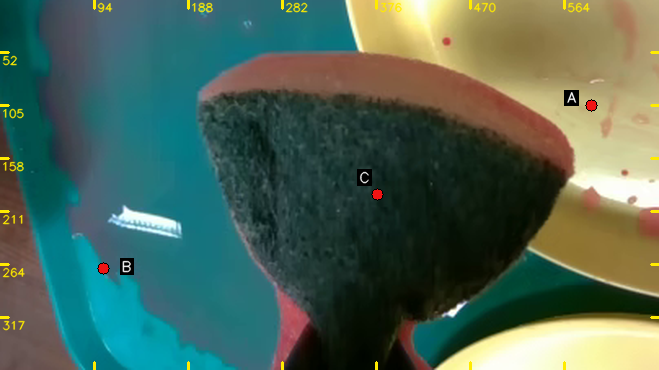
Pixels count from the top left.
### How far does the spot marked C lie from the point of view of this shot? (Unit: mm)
Approx. 76 mm

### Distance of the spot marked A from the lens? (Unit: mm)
Approx. 153 mm

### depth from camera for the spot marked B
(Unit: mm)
Approx. 321 mm

